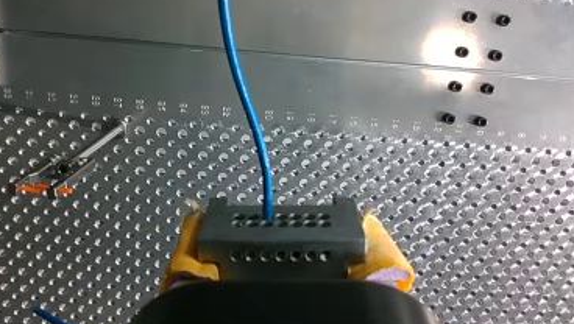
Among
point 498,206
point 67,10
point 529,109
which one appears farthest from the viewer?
point 498,206

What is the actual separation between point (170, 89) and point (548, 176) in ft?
1.219

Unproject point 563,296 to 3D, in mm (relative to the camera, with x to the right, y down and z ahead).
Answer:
(296, 144, 510)

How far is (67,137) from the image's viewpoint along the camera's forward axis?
17.27 inches

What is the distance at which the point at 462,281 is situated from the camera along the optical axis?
1.639 feet

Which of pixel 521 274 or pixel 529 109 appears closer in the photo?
pixel 529 109

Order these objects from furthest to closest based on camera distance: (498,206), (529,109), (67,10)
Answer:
(498,206)
(529,109)
(67,10)

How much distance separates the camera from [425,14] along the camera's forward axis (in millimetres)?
417

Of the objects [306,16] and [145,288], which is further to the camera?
[145,288]

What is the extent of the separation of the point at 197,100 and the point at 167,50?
5.1 cm

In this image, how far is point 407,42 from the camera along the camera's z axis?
423 mm

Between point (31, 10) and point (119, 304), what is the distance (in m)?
0.301

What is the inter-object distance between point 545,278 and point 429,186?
16.8 centimetres

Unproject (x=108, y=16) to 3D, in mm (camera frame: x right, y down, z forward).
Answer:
(-155, -127, 407)

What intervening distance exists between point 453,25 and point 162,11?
25.4cm

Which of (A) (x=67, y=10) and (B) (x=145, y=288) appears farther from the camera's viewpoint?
(B) (x=145, y=288)

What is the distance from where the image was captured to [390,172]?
46.1 cm

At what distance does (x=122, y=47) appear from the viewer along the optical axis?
16.38 inches

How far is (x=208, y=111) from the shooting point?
436mm

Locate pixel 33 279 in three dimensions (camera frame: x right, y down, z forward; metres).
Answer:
(-0.265, 0.123, 0.485)

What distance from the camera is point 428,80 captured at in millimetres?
434

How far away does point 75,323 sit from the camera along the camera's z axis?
500mm

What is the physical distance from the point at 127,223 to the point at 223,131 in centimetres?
13.8
